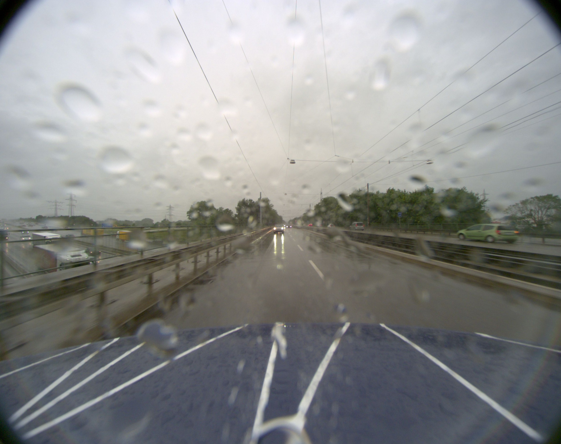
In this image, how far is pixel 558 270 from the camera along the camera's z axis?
18.3ft

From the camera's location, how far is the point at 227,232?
23866 millimetres

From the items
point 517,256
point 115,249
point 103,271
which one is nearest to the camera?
point 103,271

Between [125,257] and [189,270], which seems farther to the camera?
[125,257]

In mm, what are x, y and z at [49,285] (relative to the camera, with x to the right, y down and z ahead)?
(-6116, 1613, 5187)

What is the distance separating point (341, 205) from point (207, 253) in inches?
2881

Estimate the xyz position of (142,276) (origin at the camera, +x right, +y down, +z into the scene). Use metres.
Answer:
(-3.06, 1.14, 4.34)

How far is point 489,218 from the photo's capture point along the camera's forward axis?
51774mm

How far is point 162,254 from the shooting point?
10179 millimetres

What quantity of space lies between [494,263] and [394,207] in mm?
38979

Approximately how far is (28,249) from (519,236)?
24.3m

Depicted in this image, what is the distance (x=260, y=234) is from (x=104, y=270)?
22.2 meters

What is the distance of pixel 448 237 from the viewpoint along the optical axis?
21.6 meters

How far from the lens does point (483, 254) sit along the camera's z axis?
8470 millimetres

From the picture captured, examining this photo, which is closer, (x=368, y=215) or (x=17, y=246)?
(x=17, y=246)

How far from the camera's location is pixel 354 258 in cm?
872

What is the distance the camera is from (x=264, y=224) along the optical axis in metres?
73.3

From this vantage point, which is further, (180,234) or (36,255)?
(180,234)

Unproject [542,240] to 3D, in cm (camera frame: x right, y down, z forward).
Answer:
(1934, 122, 1461)

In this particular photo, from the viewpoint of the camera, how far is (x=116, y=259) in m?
7.91

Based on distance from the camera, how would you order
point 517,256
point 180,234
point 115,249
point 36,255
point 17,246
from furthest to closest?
point 180,234 > point 517,256 > point 115,249 > point 36,255 > point 17,246

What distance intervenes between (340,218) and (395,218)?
3197cm

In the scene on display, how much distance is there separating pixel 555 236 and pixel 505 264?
42.7 feet
